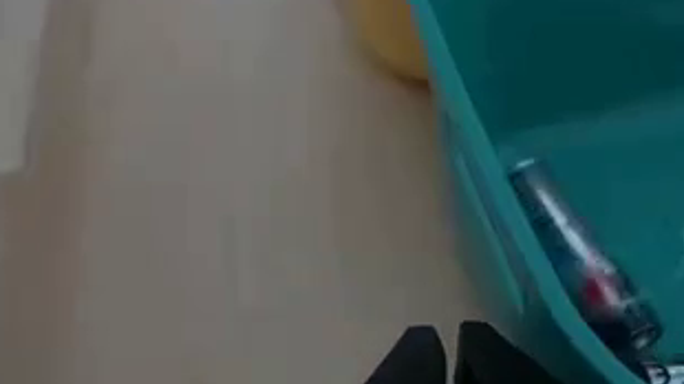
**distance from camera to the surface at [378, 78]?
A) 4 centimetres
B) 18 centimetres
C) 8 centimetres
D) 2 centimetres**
B

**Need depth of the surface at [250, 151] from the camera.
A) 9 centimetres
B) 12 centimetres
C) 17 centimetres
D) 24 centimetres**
C

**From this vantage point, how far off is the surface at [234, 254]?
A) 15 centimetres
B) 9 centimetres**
A

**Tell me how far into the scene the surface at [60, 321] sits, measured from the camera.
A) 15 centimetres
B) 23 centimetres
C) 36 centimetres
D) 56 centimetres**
A

